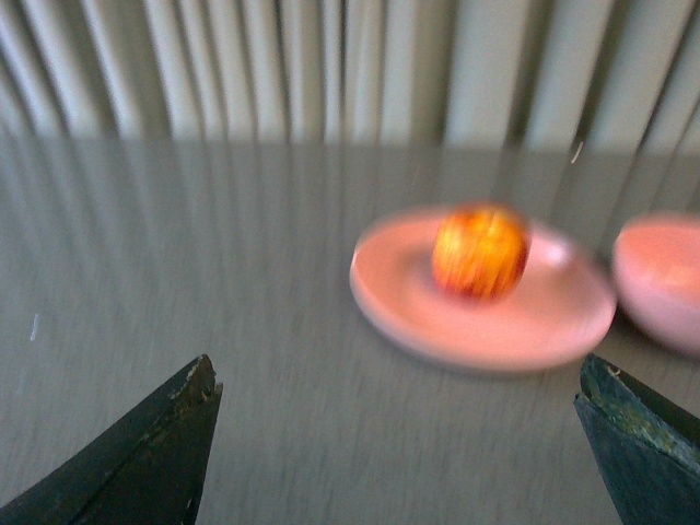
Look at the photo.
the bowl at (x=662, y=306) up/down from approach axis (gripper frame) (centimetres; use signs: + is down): 9
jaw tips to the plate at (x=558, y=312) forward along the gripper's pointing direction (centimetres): 19
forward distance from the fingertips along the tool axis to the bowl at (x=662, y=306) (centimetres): 15
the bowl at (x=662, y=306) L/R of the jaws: right
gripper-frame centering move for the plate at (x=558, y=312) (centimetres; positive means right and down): 15, 12
